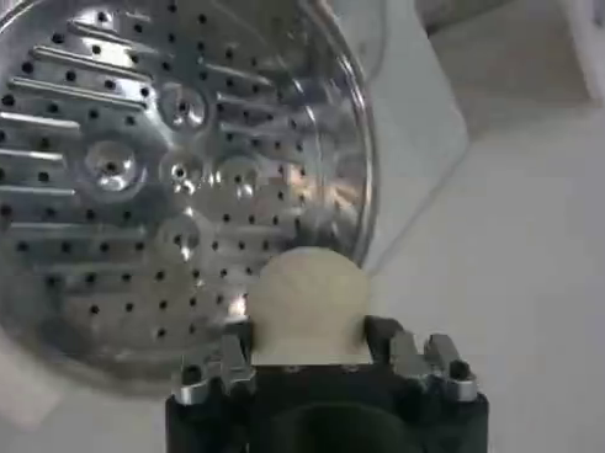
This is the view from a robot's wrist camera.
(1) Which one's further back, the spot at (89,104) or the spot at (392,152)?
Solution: The spot at (392,152).
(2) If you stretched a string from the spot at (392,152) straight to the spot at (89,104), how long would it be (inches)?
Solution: Around 19.7 inches.
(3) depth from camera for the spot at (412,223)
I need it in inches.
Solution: Around 27.7 inches.
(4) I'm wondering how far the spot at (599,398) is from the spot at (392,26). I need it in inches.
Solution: Around 22.9 inches.
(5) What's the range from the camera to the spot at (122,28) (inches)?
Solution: Around 11.2 inches.
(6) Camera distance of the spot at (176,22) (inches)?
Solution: Around 12.1 inches.
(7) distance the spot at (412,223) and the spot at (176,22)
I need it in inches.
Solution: Around 20.2 inches.
